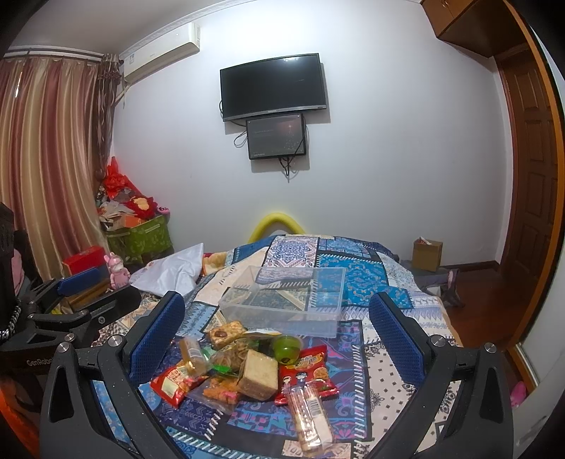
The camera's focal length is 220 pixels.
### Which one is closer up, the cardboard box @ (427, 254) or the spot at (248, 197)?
The cardboard box @ (427, 254), by the look of it.

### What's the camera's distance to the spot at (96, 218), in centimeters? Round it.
The spot at (96, 218) sits about 138 centimeters away.

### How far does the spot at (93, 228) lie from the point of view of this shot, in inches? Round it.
Somewhere near 53 inches.

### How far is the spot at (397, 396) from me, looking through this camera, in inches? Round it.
9 inches.

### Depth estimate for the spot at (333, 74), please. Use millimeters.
I'd estimate 1178 millimeters.

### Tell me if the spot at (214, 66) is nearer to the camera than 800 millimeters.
no

